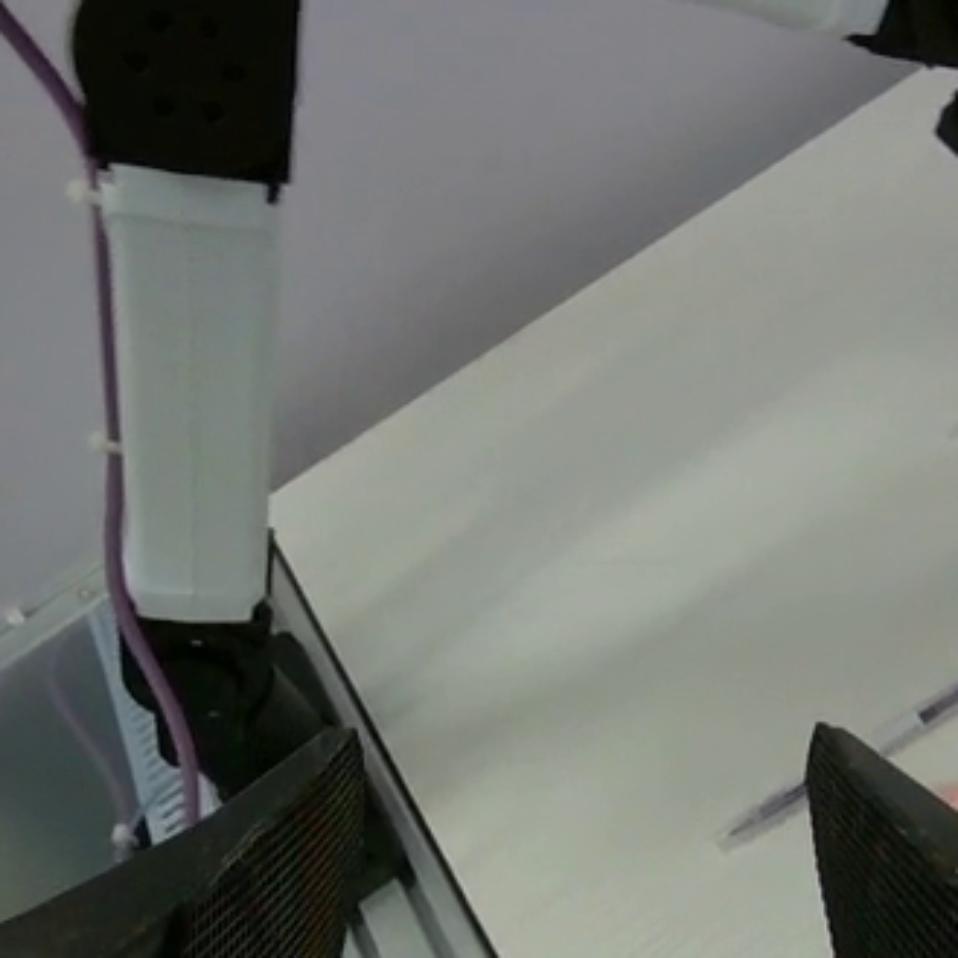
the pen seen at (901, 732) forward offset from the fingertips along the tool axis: 185 millimetres
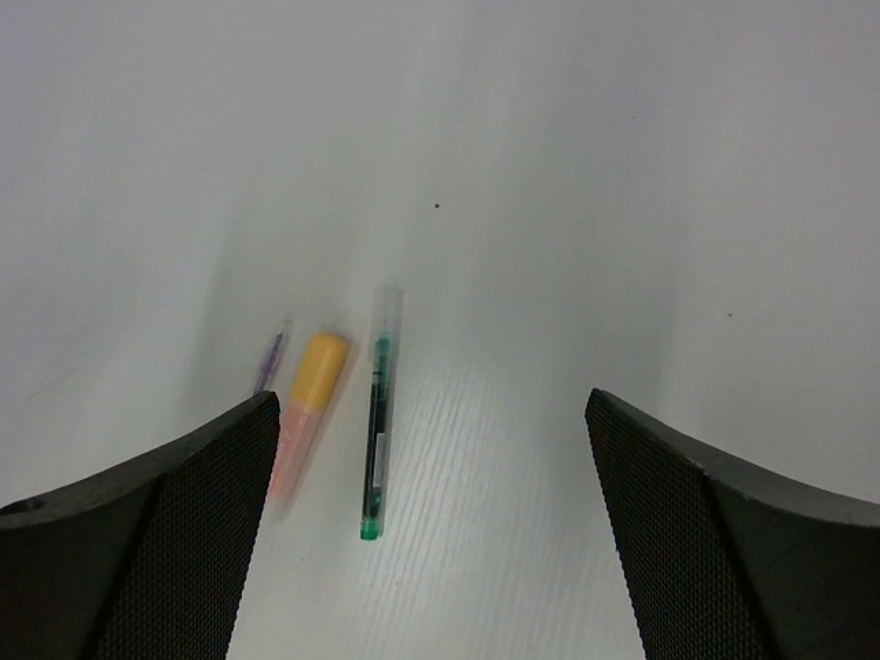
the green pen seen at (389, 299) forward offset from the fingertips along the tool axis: 141 millimetres
